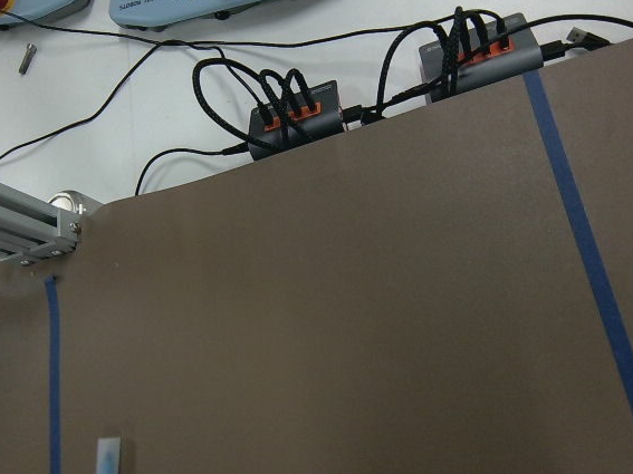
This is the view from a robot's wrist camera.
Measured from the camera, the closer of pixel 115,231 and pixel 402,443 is pixel 402,443.
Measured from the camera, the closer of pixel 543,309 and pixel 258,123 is pixel 543,309.
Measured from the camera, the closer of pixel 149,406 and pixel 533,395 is pixel 533,395.
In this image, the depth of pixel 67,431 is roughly 39.3 centimetres.
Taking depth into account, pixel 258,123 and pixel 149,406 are 28.3 centimetres apart.
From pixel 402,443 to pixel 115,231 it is 27.9 centimetres.
